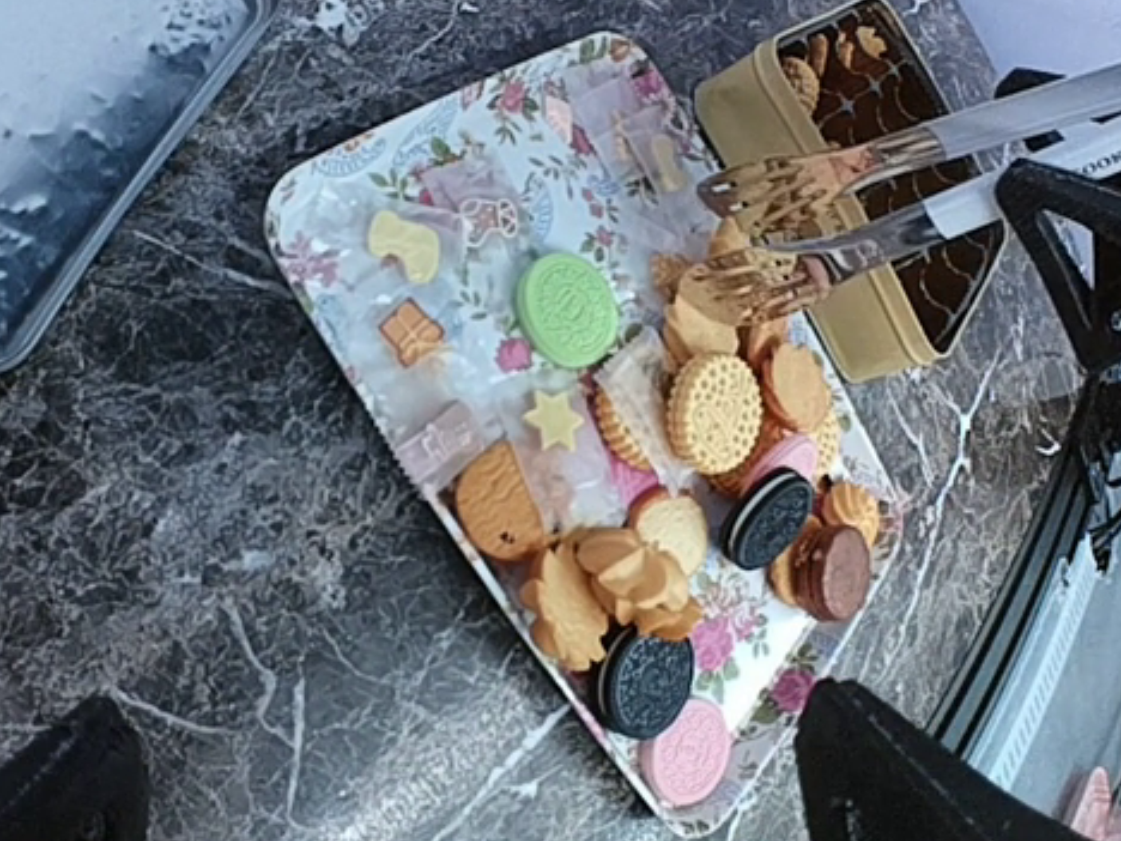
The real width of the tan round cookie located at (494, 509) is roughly 1.0 in.
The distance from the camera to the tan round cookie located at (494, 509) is 10.5 in.
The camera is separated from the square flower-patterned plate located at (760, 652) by 12.6 in.
